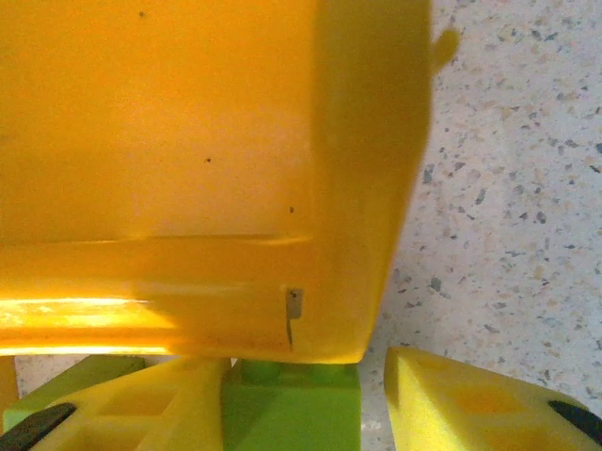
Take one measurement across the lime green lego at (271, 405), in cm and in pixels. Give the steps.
Physical size ~ 3.1 cm
Endpoints: (222, 405), (359, 405)
Apparent size = 359 - 222 = 137 px
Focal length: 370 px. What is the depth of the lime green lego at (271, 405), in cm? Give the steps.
Depth = focal length * physical size / apparent size = 370 * 3.1 / 137 = 8.4 cm
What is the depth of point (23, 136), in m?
0.110
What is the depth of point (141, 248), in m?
0.083
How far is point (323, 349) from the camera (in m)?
0.078
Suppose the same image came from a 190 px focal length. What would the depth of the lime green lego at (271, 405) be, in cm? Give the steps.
Depth = focal length * physical size / apparent size = 190 * 3.1 / 137 = 4.3 cm
